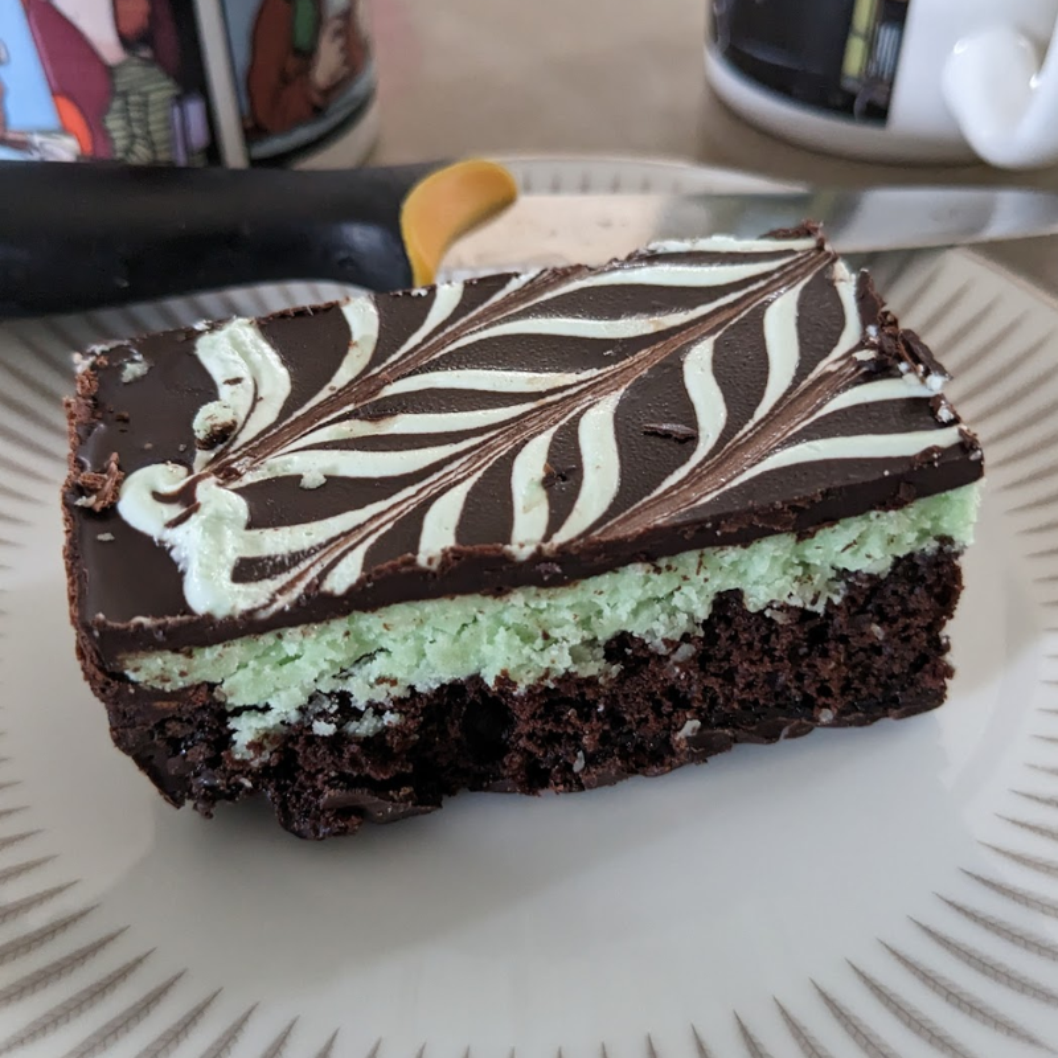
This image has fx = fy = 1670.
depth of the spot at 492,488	160 millimetres
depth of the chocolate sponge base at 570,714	171 millimetres
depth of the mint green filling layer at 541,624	163 millimetres
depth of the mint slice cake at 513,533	156 millimetres
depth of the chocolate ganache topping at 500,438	164 millimetres
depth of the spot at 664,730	175 millimetres
